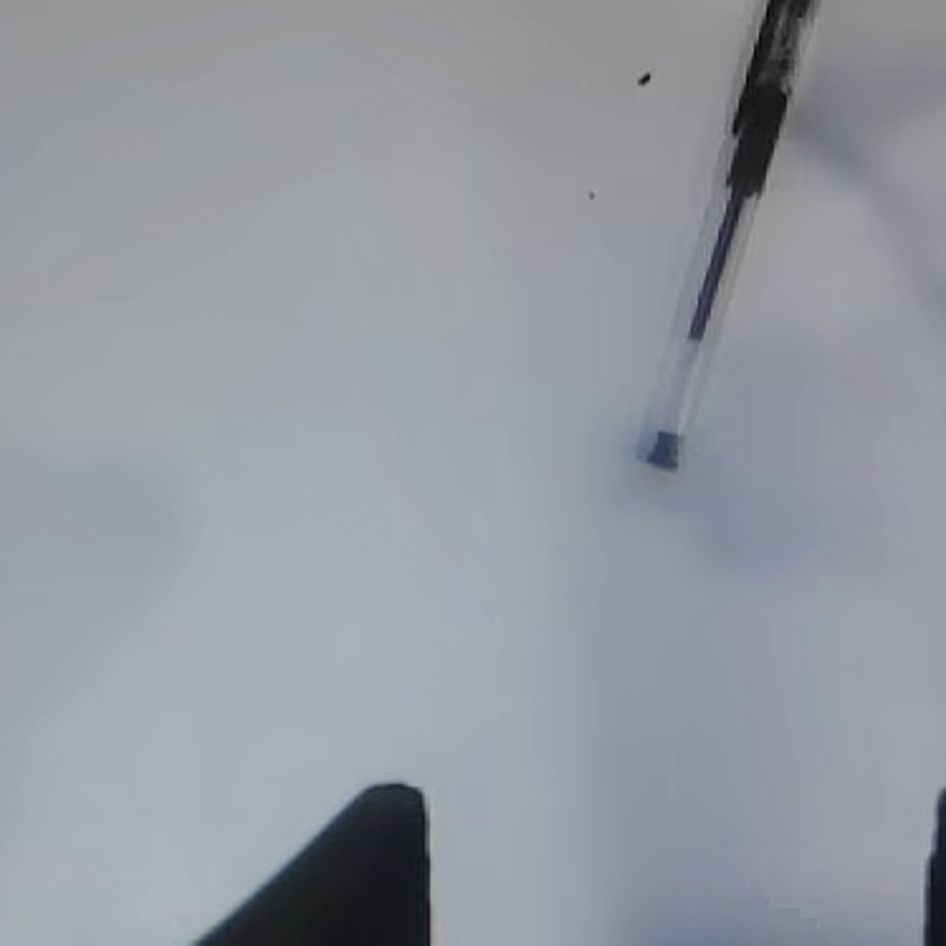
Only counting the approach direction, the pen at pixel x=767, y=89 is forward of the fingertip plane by 0.272 metres.
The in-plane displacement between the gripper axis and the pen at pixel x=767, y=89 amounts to 0.026 metres to the right and 0.066 metres up.
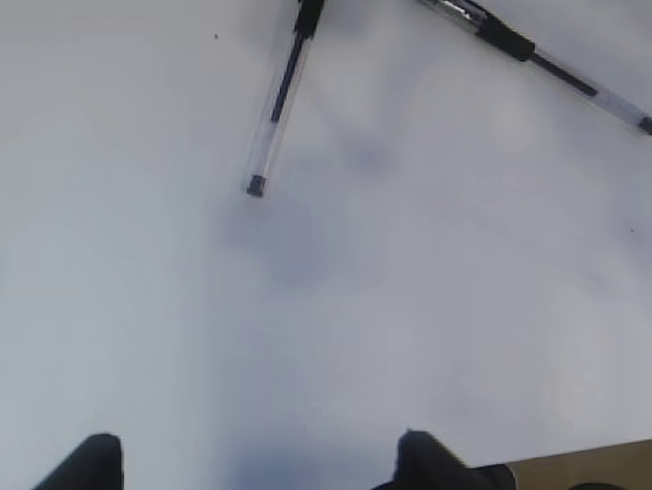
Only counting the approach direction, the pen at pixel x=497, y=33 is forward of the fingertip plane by 0.273 metres.
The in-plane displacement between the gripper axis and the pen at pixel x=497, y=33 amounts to 0.124 metres to the right and 0.078 metres up.
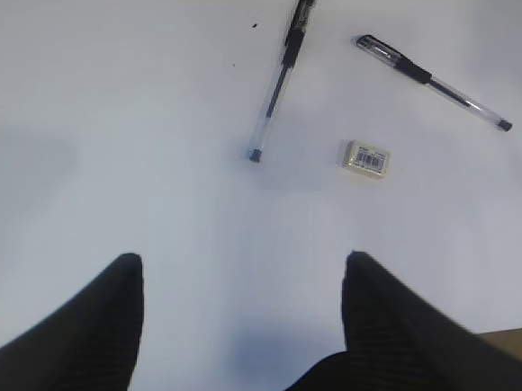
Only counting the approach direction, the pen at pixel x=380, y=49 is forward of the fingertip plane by 0.280 metres.
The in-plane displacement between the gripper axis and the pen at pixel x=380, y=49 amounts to 0.116 metres to the right and 0.032 metres up.
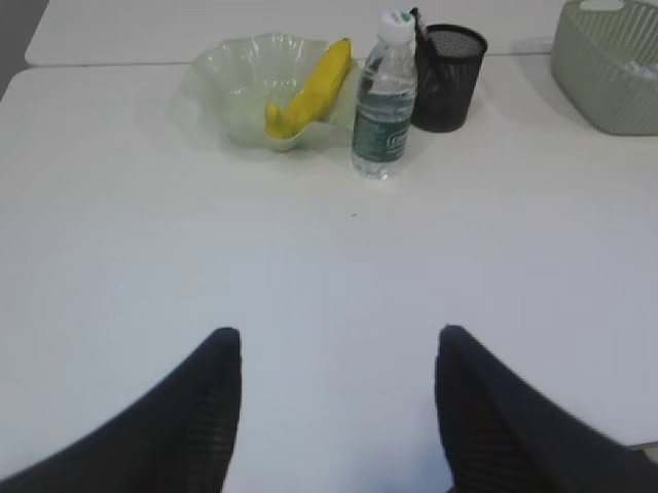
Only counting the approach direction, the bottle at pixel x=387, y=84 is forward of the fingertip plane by 0.402 metres.
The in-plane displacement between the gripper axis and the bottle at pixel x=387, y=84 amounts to 0.050 metres to the right and 0.029 metres up.
